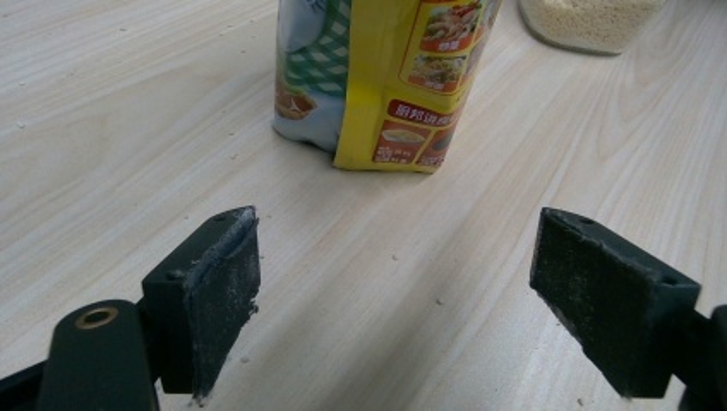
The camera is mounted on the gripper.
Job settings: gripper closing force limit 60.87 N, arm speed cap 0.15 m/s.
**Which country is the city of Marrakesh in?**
Marrakesh is in Morocco.

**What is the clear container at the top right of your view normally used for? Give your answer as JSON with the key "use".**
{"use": "storing dry food or grains"}

**The pouch at column 386, row 77 farther than the spot at column 667, row 333 by?**
6.1cm.

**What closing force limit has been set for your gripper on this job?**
The gripper's closing force limit is 60.87 N.

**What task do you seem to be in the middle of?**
Reaching to grasp a food package

**What's the 3D distance the pouch at column 386, row 77 to the spot at column 271, row 196?**
6.5cm.

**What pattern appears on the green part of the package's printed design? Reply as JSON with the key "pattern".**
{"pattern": "checkered"}

